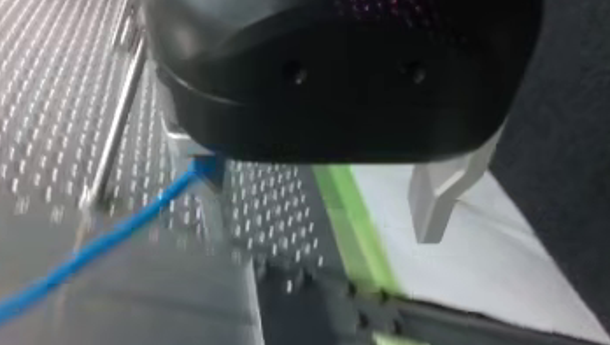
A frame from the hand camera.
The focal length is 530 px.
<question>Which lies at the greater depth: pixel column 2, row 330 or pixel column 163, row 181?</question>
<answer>Pixel column 163, row 181 is further.</answer>
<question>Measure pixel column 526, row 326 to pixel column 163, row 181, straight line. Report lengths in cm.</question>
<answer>I'd say 35.1 cm.</answer>
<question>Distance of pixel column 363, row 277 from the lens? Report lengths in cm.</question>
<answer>Depth: 42.0 cm.</answer>
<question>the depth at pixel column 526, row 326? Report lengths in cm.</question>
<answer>About 49.2 cm.</answer>
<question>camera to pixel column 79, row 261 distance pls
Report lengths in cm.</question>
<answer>Roughly 29.7 cm from the viewpoint.</answer>
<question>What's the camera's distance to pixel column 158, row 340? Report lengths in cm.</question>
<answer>I'd say 28.5 cm.</answer>
